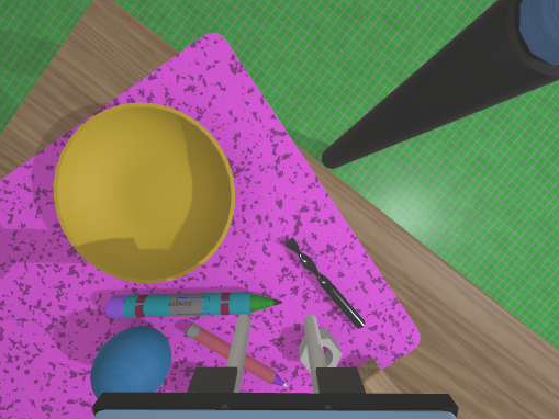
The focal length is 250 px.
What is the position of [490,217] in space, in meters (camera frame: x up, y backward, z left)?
(-0.034, -1.058, -0.894)

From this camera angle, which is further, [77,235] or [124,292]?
[124,292]

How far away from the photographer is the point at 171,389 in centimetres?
23.8

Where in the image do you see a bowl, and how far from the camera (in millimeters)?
(144,192), 220 millimeters

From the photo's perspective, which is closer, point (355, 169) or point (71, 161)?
point (71, 161)

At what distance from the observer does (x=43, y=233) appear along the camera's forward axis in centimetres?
22.6

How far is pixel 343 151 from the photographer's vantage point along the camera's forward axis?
2.373ft

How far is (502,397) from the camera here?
0.241 meters

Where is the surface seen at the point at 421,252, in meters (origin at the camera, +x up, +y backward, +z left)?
(-0.040, -0.230, -0.131)

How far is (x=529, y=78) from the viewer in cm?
21.2

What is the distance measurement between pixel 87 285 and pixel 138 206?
3.51 inches

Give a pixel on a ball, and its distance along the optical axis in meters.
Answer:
[132,362], 0.184 meters

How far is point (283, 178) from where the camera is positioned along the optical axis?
0.224 m

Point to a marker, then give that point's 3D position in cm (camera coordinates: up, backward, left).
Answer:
(187, 304), at (-8.0, -21.3, 7.8)

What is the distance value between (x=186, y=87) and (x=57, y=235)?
0.575 ft

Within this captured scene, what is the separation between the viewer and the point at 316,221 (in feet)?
0.744

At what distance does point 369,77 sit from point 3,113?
1.480 metres

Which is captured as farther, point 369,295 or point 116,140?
point 369,295

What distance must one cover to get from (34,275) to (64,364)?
0.088 m

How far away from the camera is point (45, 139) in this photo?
0.221m

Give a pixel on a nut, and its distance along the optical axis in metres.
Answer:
[326,341], 0.217 metres
